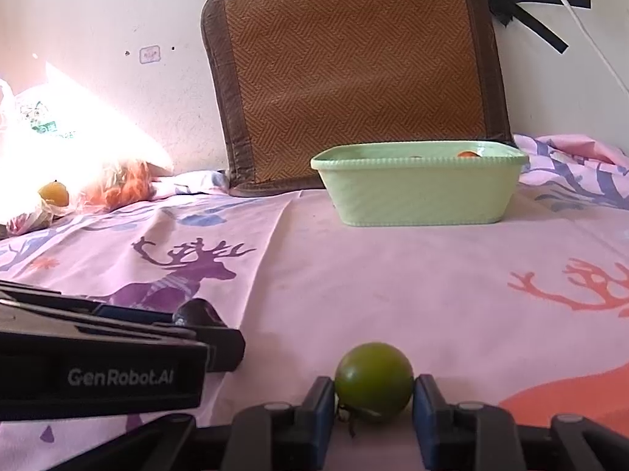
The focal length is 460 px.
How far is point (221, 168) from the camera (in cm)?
62.3
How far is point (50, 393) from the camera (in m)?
0.075
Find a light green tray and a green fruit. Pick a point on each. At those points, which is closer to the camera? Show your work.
Light green tray: pixel (376, 182), depth ≈ 33.0 cm
Green fruit: pixel (373, 380), depth ≈ 13.6 cm
Compare the depths: 13.6 < 33.0
Closer: green fruit
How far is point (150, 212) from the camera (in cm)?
49.1
